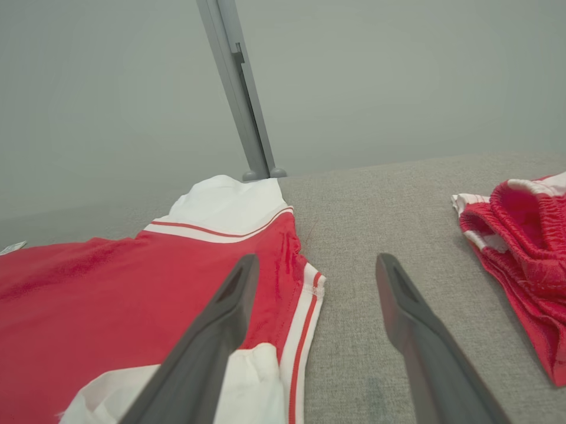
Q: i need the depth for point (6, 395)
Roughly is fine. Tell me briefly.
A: The image puts point (6, 395) at a depth of 18 cm.
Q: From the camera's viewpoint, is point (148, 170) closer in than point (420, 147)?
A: nope
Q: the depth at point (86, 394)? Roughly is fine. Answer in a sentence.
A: In this image, the depth of point (86, 394) is roughly 15 cm.
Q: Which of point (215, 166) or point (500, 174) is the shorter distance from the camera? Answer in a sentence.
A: Of point (215, 166) and point (500, 174), the one in front from the camera's view is point (500, 174).
